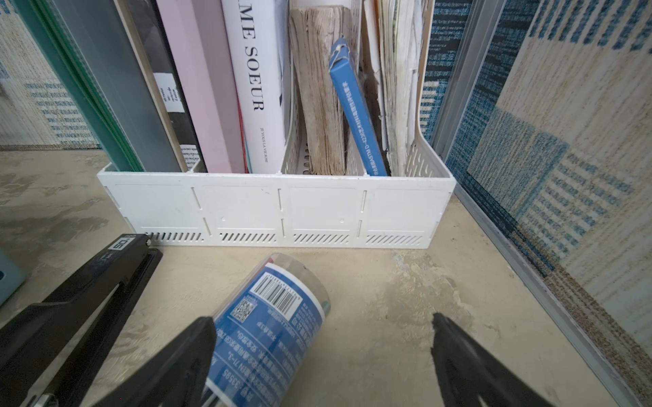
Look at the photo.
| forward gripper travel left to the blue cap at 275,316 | 3.4 cm |
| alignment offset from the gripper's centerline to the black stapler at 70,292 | left: 18.3 cm, down: 4.1 cm |
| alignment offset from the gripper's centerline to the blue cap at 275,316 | left: 3.0 cm, down: 3.5 cm |
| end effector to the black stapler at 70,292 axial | 5.6 cm |
